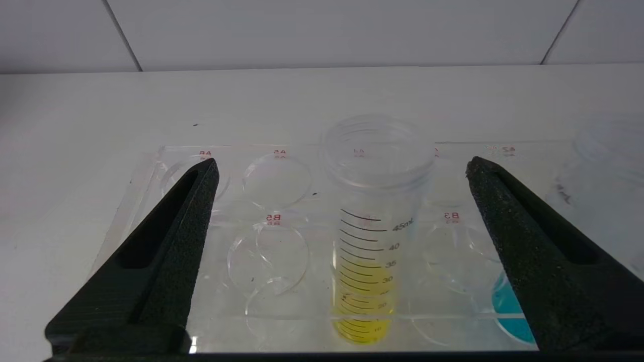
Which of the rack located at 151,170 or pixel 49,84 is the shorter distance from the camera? rack located at 151,170
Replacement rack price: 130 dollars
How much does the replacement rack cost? The replacement rack costs 130 dollars.
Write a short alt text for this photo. A robot gripper's two black fingers reach toward a clear tube of yellow liquid in a transparent rack.
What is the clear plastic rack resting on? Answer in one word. Table
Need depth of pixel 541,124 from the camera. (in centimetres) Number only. 27.1
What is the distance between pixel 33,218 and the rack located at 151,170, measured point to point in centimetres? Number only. 8.1
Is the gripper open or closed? The gripper is open.
